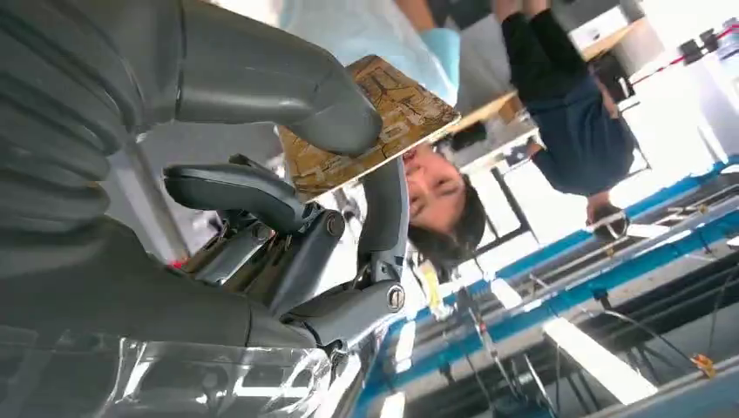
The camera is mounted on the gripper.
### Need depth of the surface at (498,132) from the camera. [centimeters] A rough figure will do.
287 centimeters

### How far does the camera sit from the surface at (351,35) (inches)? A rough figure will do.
31 inches

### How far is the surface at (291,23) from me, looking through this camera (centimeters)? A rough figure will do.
82 centimeters

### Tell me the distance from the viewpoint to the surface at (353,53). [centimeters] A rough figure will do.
79 centimeters

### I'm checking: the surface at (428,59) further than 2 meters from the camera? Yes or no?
No

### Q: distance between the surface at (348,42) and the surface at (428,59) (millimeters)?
175 millimeters

